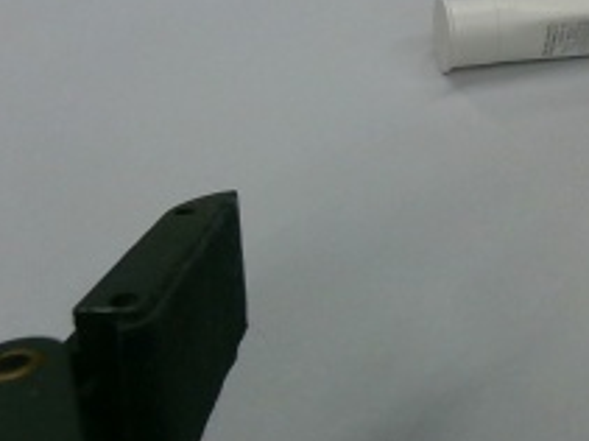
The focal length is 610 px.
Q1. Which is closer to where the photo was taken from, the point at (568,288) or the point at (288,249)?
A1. point at (568,288)

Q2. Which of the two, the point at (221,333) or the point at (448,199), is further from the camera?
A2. point at (448,199)

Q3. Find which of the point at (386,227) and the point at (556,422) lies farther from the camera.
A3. point at (386,227)

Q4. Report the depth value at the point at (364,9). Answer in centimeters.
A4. 25.2

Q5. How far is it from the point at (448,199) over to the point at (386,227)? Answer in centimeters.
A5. 2.1

